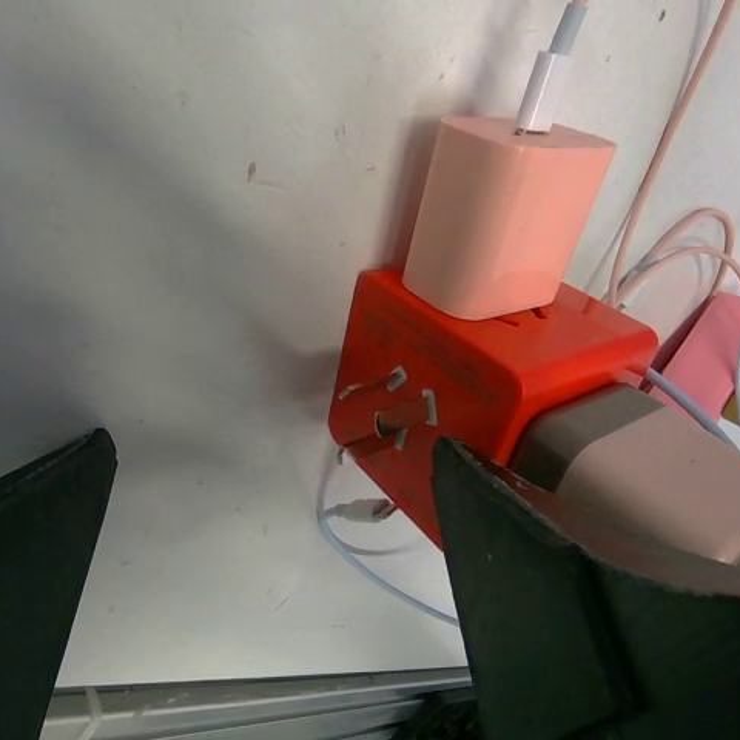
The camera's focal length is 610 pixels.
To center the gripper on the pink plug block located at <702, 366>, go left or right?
right
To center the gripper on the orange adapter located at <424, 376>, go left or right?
right
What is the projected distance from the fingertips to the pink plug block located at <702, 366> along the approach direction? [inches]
~4.7 in
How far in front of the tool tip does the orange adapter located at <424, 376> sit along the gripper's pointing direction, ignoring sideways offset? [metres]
~0.017 m
